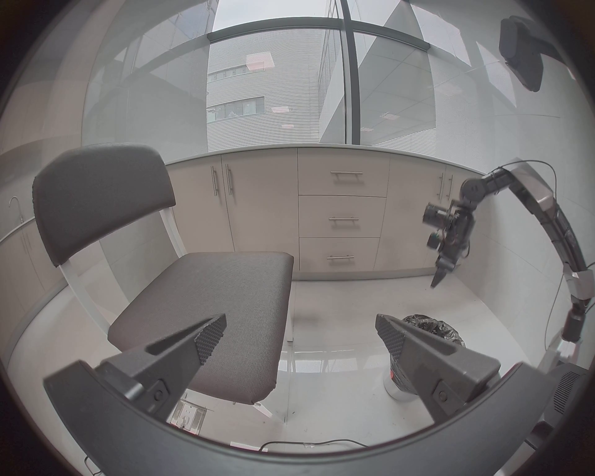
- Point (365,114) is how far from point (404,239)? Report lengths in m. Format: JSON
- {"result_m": 0.949}
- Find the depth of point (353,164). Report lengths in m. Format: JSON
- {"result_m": 0.683}
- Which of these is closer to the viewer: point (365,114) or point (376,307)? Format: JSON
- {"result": "point (376,307)"}
